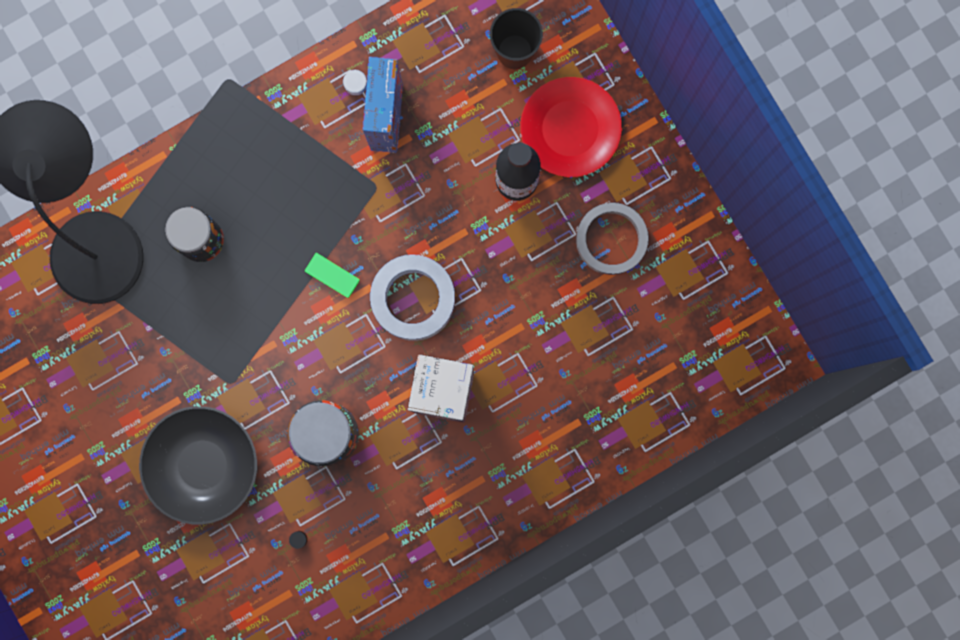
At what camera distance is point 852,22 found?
333.7 centimetres

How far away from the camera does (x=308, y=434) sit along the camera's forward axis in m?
2.452

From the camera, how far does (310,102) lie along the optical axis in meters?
2.615

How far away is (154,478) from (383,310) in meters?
0.394

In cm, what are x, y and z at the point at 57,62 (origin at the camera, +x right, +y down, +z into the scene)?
(-76.3, -46.5, 333.7)

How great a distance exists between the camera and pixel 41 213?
2.287m

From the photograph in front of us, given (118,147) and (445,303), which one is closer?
(445,303)

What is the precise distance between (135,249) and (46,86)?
872 millimetres

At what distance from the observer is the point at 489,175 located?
8.553ft

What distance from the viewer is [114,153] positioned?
3.324 metres

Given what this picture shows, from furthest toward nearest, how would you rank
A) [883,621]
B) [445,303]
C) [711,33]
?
[883,621]
[445,303]
[711,33]

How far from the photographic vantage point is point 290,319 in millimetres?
2593

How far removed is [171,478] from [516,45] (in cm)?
77.8

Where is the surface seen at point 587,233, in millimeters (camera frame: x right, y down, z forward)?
(151, -122, 2601)

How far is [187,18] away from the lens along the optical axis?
3342 millimetres

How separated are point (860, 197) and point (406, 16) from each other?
1068mm

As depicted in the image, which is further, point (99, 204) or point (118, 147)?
point (118, 147)
